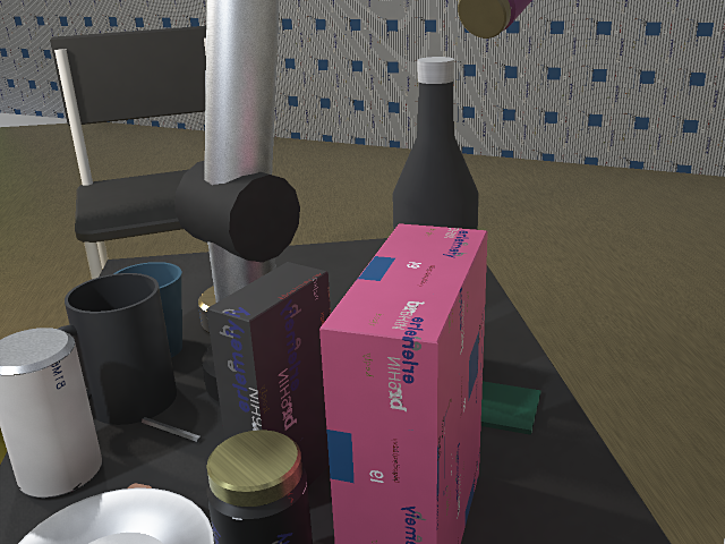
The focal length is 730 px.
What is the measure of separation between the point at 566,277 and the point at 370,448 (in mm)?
2131

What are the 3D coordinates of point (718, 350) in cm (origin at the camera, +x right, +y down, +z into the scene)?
(96.3, 21.3, 197.0)

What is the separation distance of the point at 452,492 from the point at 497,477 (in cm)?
13.5

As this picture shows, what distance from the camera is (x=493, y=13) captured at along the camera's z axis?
79.0 cm

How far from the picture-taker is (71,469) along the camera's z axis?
572 millimetres

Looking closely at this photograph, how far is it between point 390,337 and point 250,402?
172mm

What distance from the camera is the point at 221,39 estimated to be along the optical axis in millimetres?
577

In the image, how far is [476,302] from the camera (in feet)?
1.566

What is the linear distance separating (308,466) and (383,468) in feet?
0.585

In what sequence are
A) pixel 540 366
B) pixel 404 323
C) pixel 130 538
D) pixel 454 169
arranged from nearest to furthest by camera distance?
pixel 404 323, pixel 130 538, pixel 454 169, pixel 540 366

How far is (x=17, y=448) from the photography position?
21.85 inches

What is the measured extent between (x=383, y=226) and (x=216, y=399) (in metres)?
2.263

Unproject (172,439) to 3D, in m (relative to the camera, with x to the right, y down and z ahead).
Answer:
(-0.167, 0.147, 0.641)

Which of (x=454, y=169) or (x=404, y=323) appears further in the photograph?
(x=454, y=169)

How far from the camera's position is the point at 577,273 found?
2.444 meters

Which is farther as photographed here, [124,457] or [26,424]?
[124,457]

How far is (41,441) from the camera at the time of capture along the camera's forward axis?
1.809ft

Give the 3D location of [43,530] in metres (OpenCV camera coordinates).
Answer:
(-0.229, 0.186, 0.523)

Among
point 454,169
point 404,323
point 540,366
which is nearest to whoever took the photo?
point 404,323

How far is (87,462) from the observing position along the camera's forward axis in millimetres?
584

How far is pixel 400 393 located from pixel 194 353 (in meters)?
0.441

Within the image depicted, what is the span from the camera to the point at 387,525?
1.390ft
